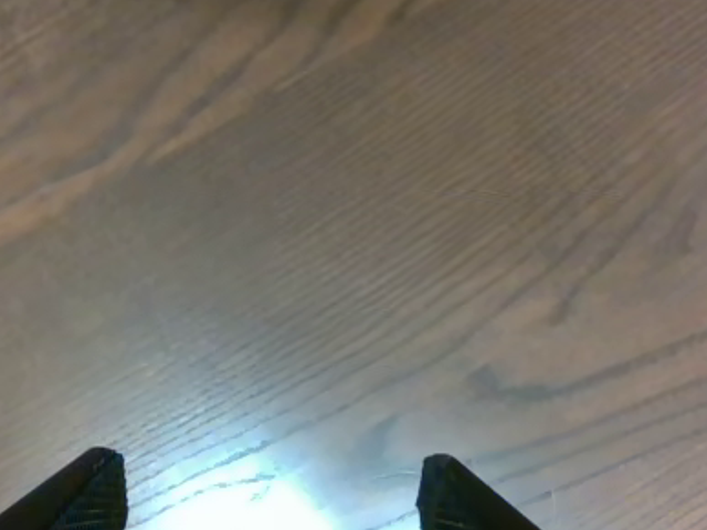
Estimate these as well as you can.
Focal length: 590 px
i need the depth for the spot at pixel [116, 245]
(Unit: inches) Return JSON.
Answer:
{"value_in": 12}
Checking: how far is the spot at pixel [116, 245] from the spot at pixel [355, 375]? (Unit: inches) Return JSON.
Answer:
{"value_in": 6}
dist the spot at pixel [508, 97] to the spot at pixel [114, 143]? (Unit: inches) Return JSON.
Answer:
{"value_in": 8}
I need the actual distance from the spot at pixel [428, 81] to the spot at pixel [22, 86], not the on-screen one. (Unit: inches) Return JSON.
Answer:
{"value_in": 8}
